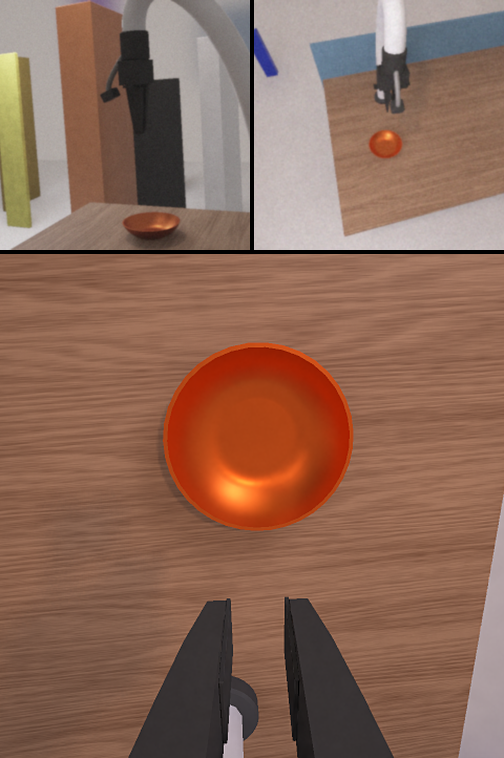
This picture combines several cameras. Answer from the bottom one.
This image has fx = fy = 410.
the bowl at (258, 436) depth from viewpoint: 336 millimeters
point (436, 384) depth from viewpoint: 332 millimeters
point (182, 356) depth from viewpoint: 315 millimeters
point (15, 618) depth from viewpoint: 393 millimeters
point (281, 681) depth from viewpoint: 441 millimeters
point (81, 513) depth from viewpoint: 357 millimeters
